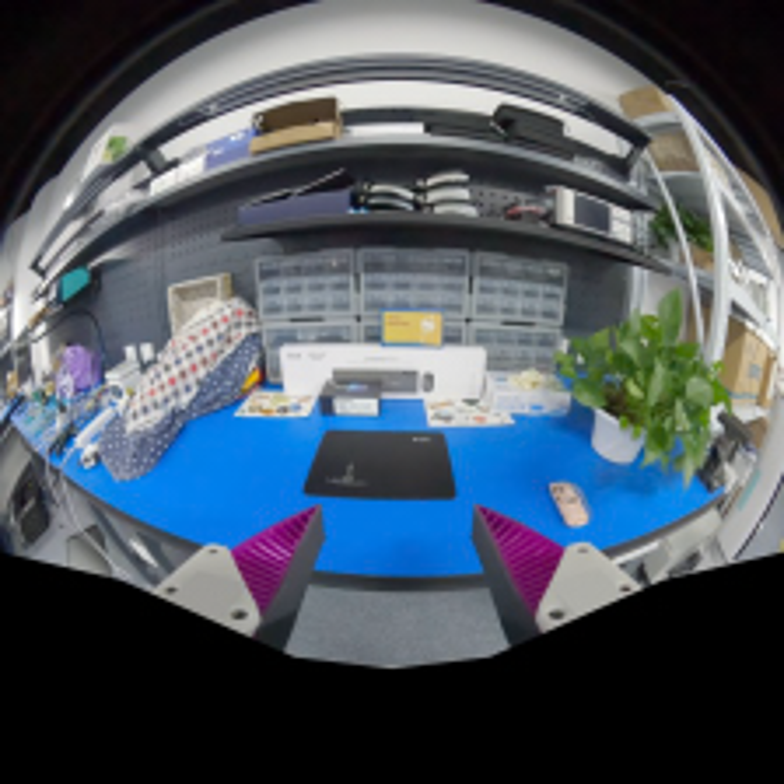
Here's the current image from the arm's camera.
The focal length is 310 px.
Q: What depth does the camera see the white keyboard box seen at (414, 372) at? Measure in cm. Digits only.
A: 78.0
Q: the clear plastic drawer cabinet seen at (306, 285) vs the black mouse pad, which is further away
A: clear plastic drawer cabinet
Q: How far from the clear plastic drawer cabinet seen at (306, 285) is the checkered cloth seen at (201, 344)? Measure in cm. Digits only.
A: 33.1
